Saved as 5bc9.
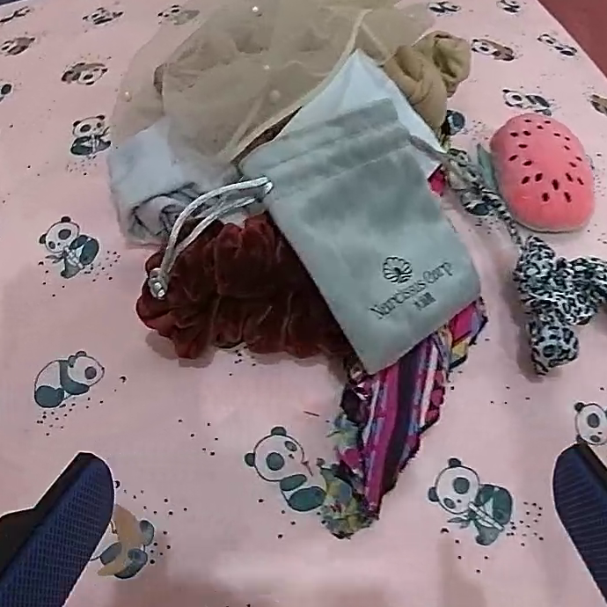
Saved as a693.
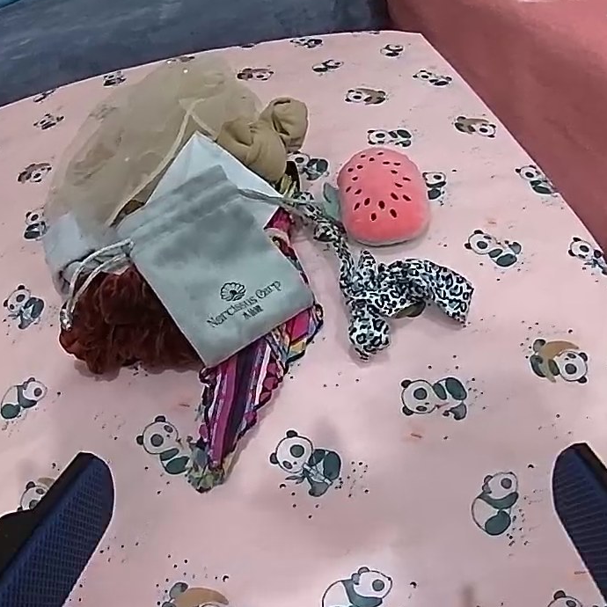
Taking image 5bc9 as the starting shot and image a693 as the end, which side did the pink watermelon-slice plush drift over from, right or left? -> Right.
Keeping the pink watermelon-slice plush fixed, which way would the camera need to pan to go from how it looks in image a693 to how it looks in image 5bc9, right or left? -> Left.
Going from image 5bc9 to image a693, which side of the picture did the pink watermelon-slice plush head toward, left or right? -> Left.
